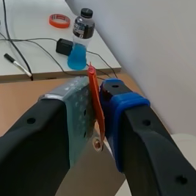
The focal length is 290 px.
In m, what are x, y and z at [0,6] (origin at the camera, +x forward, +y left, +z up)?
(1.261, 0.421, 0.398)

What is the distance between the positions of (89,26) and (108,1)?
1.069ft

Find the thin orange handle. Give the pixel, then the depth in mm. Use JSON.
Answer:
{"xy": [92, 84], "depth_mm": 124}

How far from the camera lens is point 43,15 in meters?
1.283

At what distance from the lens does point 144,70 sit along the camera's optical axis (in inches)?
39.90

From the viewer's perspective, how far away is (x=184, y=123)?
2.802 ft

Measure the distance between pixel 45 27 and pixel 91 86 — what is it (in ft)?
3.754

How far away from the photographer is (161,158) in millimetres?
73

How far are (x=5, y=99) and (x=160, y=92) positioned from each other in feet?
1.592

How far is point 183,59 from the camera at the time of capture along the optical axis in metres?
0.823

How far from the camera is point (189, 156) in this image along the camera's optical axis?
56.0 centimetres

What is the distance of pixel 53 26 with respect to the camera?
1229mm

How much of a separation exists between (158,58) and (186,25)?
16.5cm

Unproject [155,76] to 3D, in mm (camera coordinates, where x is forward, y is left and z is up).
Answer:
(961, -194, 75)

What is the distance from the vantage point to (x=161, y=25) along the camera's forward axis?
0.900 metres

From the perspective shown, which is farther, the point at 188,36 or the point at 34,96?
the point at 34,96
